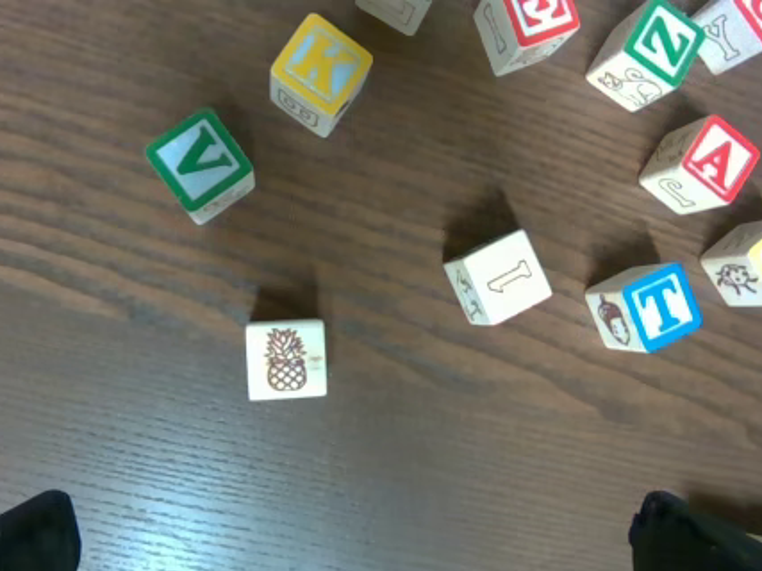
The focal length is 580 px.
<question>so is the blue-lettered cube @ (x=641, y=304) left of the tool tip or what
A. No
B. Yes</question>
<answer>A</answer>
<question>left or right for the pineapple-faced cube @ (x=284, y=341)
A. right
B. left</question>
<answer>B</answer>
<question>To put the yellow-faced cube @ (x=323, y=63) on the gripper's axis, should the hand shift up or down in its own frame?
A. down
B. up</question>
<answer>B</answer>
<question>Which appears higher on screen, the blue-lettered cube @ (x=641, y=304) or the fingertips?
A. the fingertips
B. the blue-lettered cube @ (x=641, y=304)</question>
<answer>B</answer>
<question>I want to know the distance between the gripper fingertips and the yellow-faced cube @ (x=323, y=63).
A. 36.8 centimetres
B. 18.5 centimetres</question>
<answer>B</answer>
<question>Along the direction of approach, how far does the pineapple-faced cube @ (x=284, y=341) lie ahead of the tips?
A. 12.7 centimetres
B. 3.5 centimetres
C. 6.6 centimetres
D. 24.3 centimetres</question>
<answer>A</answer>
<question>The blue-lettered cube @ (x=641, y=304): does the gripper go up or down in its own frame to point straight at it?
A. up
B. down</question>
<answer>B</answer>
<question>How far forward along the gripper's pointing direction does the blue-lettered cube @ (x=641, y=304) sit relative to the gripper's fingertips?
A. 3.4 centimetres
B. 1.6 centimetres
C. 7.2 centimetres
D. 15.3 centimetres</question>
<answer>D</answer>
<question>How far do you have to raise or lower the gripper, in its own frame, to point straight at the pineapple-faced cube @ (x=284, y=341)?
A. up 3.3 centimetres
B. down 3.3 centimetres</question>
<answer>B</answer>
